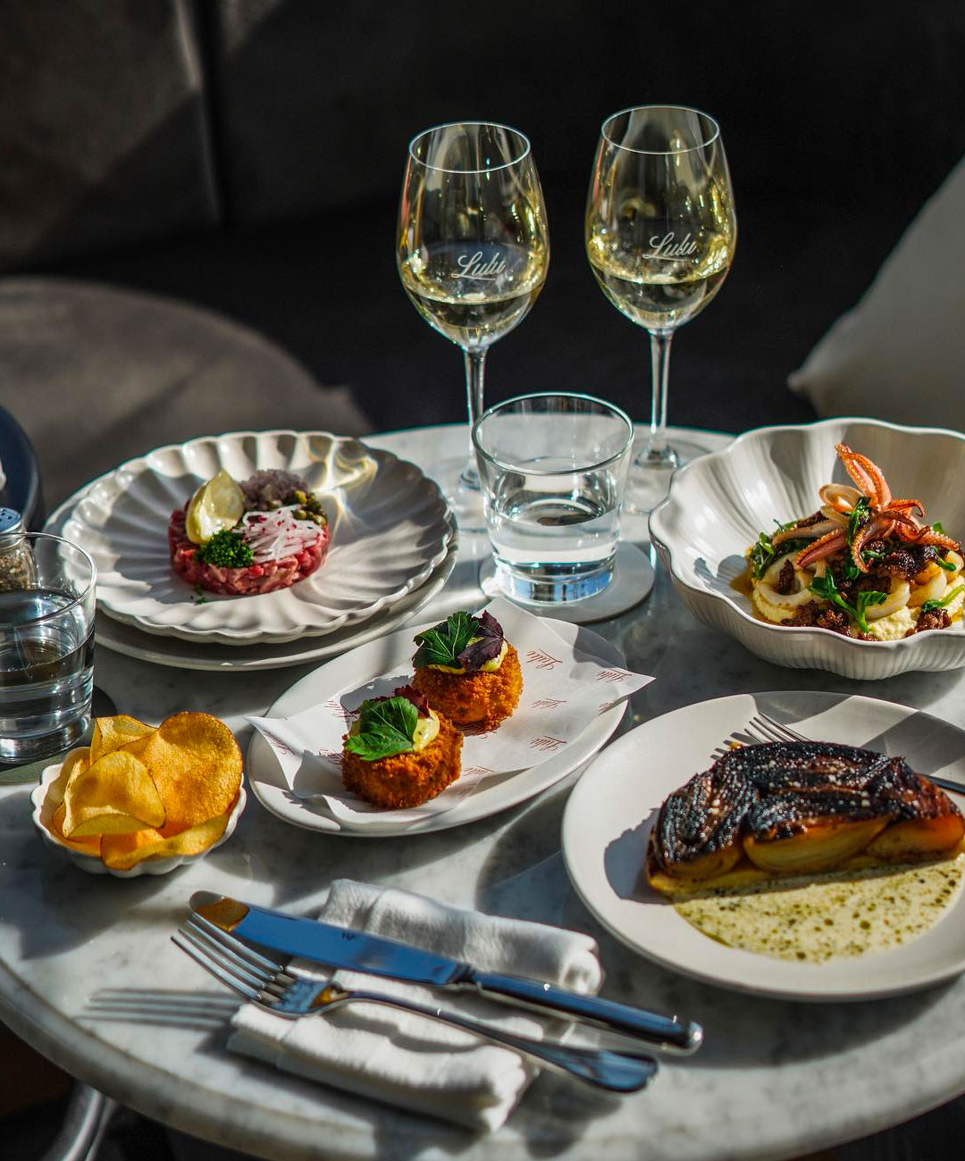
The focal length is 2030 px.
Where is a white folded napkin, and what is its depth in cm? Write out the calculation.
Location: (417, 1039)
Opposite edges: (229, 1046), (601, 973)
Span in the image = √((601 − 229)² + (1046 − 973)²) = 379 px
Physical span ≈ 14.8 cm
Depth = focal length × physical span ÷ span in the image = 2030 × 14.8 ÷ 379 = 79.3 cm
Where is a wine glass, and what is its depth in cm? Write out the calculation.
Location: (473, 254)
Opposite edges: (465, 526), (473, 122)
Span in the image = √((473 − 465)² + (526 − 122)²) = 404 px
Physical span ≈ 21.2 cm
Depth = focal length × physical span ÷ span in the image = 2030 × 21.2 ÷ 404 = 106.5 cm
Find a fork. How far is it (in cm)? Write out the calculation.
Location: (331, 997)
Opposite edges: (171, 937), (648, 1080)
Span in the image = √((648 − 171)² + (1080 − 937)²) = 498 px
Physical span ≈ 19.7 cm
Depth = focal length × physical span ÷ span in the image = 2030 × 19.7 ÷ 498 = 80.3 cm
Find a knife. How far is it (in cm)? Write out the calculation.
Location: (434, 971)
Opposite edges: (190, 905), (700, 1040)
Span in the image = √((700 − 190)² + (1040 − 905)²) = 528 px
Physical span ≈ 21.0 cm
Depth = focal length × physical span ÷ span in the image = 2030 × 21.0 ÷ 528 = 80.7 cm
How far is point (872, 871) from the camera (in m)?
0.848
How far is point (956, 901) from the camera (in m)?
0.822
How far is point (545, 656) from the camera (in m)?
0.978
